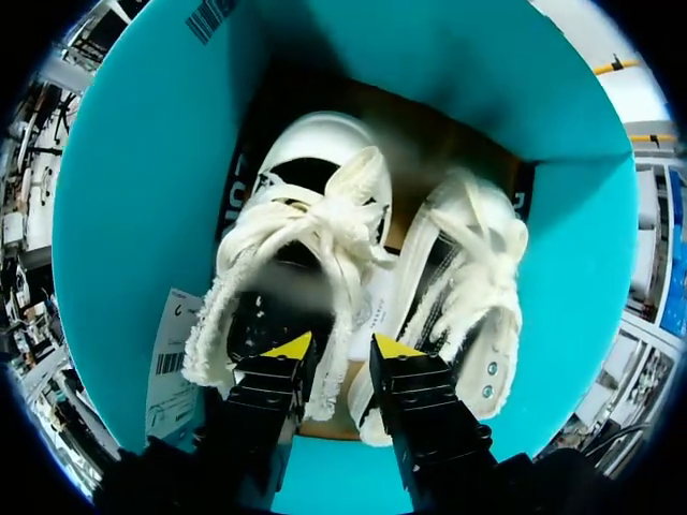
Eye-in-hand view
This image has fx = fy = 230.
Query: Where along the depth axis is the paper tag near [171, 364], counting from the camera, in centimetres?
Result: 9.8
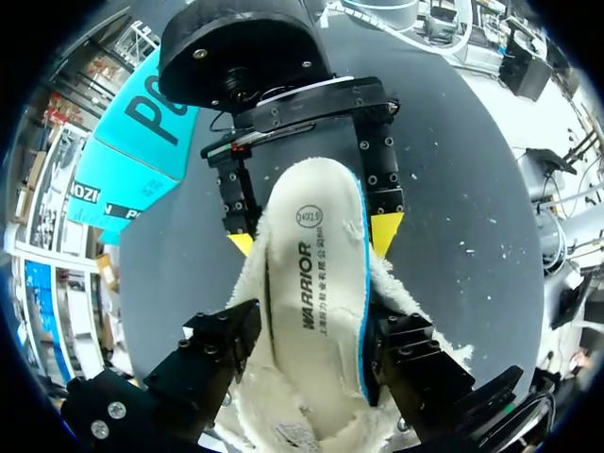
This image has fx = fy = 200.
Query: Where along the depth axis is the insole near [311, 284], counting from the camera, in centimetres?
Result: 10.6
